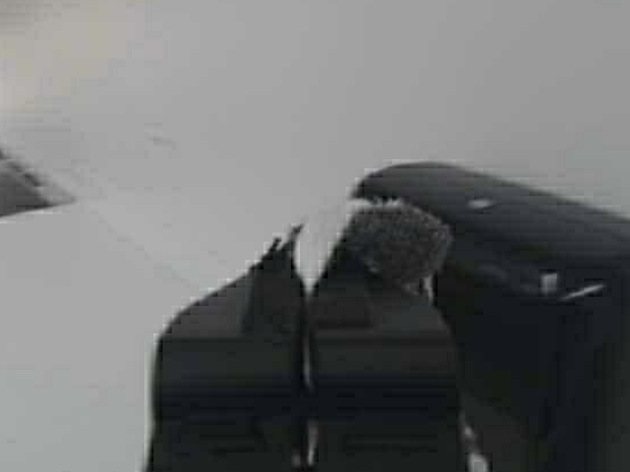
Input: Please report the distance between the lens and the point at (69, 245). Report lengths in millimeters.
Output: About 1590 mm from the camera.
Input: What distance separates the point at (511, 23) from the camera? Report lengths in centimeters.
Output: That's 68.2 cm.
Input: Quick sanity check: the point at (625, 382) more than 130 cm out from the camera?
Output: No
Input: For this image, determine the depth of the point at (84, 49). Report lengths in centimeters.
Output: Looks like 157.2 cm.
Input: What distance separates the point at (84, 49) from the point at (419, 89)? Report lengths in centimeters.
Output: Roughly 101.1 cm.
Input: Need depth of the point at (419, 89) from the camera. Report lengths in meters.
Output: Around 0.800 m.
